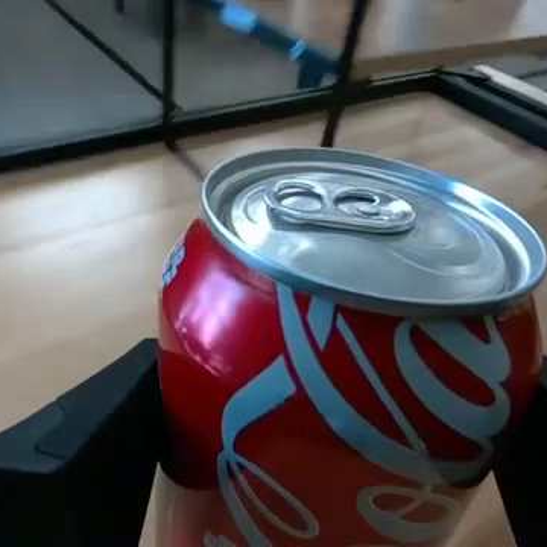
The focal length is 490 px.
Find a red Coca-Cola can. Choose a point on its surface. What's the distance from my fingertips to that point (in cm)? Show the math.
Where the fingertips would meet: at (309, 363), depth ≈ 11.0 cm
Red Coca-Cola can: at (348, 331), depth ≈ 6.5 cm
Forward = object depth - fingertip depth = 6.5 - 11.0 = -4.5 cm
Right of the fingertips ≈ 0.1 cm
Down from the fingertips ≈ -1.2 cm
Distance = √(forward² + right² + down²) = √((-4.5)² + 0.1² + (-1.2)²) = 4.7 cm
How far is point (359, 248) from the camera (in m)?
0.075
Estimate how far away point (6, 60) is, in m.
2.411
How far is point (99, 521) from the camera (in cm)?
7.1
